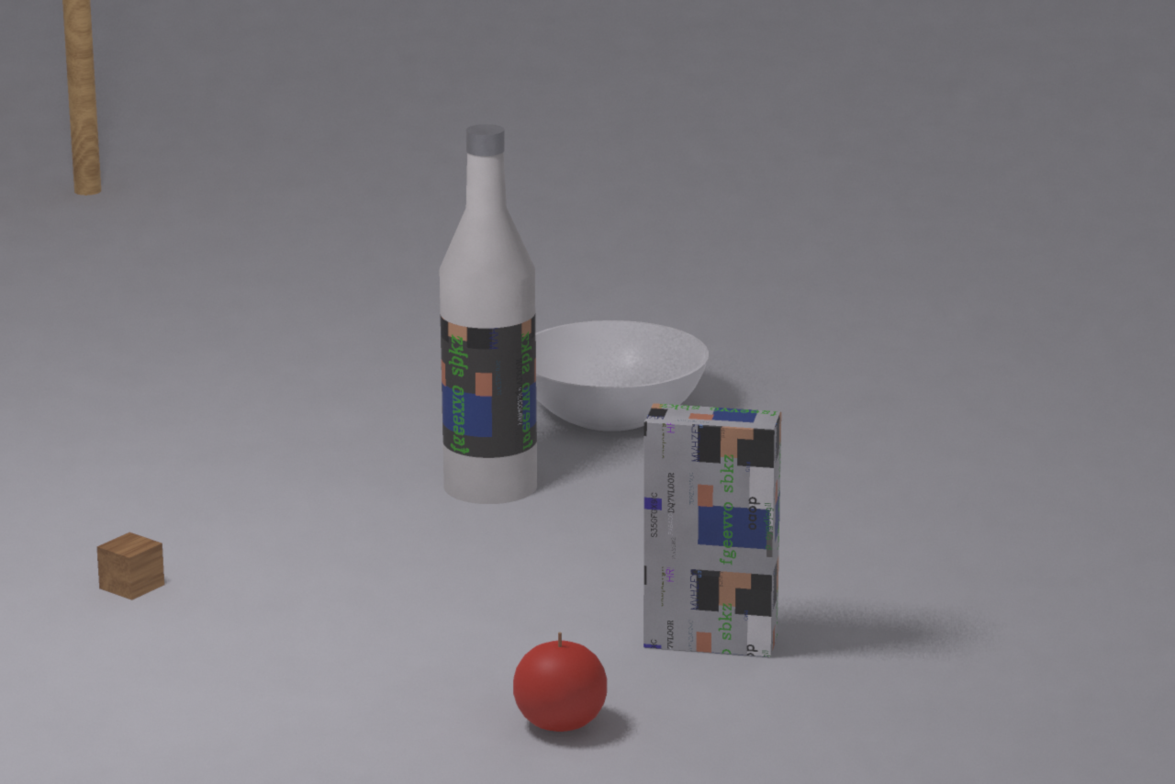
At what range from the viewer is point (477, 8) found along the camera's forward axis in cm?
414.4

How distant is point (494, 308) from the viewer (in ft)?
8.532

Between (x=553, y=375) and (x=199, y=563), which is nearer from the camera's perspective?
(x=199, y=563)

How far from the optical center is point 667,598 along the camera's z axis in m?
2.390

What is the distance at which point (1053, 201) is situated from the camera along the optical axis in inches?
133.74

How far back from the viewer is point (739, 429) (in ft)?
7.653

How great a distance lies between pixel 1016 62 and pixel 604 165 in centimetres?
63.2

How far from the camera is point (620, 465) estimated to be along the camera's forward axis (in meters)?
2.734

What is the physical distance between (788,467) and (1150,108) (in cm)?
115.3

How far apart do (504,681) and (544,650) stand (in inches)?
3.86

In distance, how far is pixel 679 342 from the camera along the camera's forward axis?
2.870 meters

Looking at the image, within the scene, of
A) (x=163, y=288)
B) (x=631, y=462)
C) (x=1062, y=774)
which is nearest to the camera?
(x=1062, y=774)

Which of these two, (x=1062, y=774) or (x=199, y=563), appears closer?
(x=1062, y=774)

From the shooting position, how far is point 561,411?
278.4 centimetres

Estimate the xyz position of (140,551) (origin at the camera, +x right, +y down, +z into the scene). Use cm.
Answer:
(-33.5, 12.0, 248.8)

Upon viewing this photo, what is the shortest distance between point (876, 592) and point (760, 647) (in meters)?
0.146

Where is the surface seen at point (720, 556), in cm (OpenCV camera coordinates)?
(9.5, 11.8, 237.0)

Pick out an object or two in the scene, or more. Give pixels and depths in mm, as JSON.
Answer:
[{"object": "cube", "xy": [130, 565], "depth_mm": 2480}, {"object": "bottle", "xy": [487, 340], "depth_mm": 2609}]
